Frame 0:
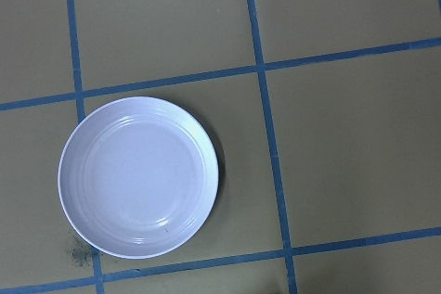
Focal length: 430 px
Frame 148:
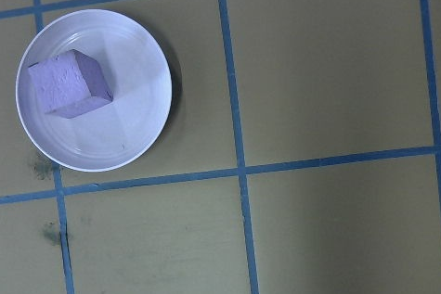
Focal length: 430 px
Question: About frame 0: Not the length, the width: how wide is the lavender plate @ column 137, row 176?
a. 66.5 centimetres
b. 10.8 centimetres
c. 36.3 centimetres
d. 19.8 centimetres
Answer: d. 19.8 centimetres

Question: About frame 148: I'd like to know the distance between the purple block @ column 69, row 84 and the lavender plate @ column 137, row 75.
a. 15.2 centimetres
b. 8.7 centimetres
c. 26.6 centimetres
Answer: b. 8.7 centimetres

